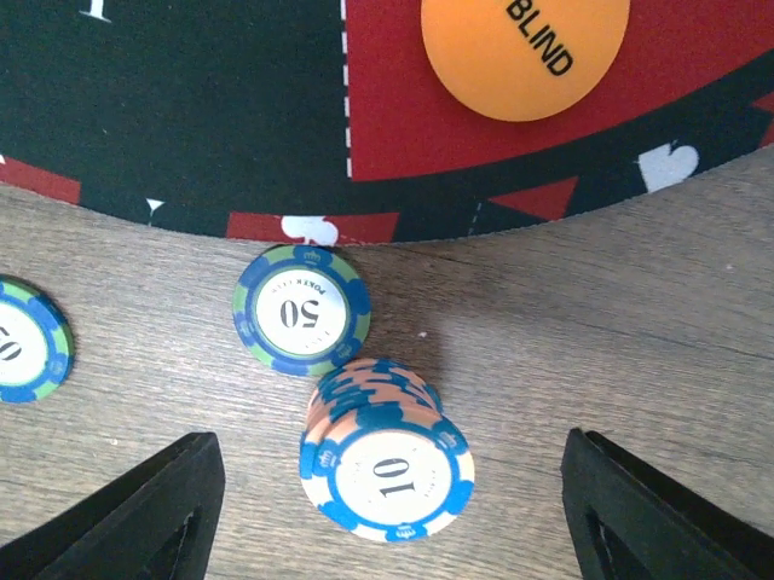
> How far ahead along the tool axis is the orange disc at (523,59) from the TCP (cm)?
5 centimetres
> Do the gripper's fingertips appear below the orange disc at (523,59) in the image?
yes
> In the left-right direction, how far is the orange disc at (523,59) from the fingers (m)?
0.03 metres to the right
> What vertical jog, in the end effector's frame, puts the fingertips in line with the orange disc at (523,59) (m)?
0.07 metres up
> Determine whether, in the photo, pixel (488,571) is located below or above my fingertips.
below
